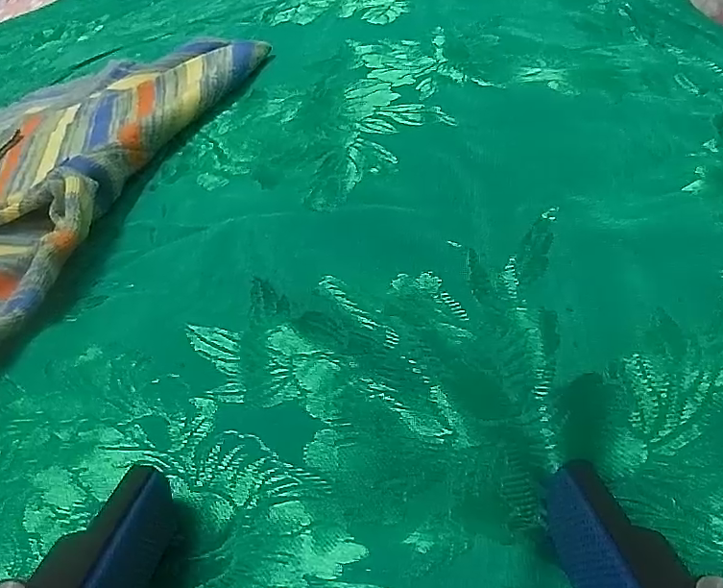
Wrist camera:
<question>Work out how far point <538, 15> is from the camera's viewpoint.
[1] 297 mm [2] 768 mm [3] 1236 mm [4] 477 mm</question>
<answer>1</answer>
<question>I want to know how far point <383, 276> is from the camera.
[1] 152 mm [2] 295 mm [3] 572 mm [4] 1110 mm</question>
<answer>1</answer>
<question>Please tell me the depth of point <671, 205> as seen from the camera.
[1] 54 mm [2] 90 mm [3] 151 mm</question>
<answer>3</answer>
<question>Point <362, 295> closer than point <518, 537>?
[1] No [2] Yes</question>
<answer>1</answer>
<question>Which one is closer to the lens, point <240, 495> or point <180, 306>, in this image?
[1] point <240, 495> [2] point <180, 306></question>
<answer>1</answer>
